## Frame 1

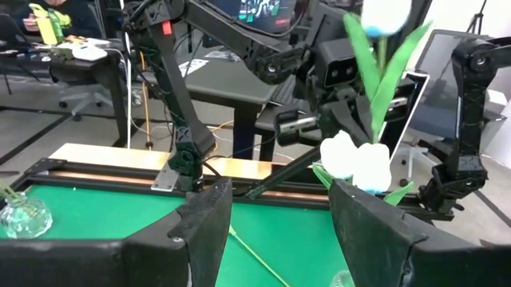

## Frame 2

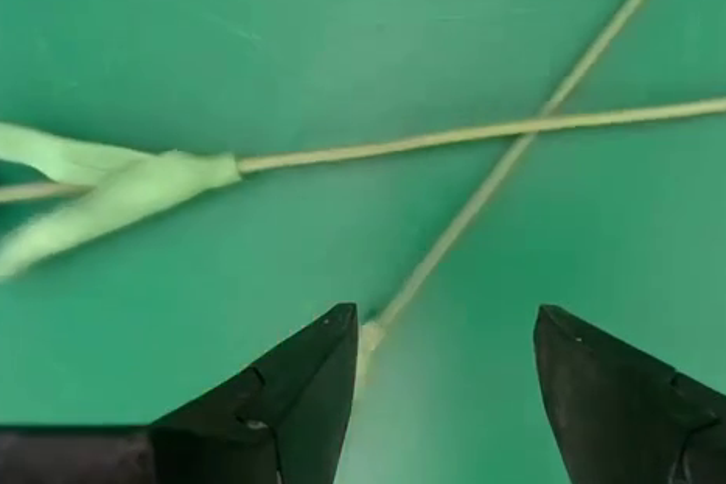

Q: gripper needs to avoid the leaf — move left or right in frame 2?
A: Right
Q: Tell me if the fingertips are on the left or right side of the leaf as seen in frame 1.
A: Left
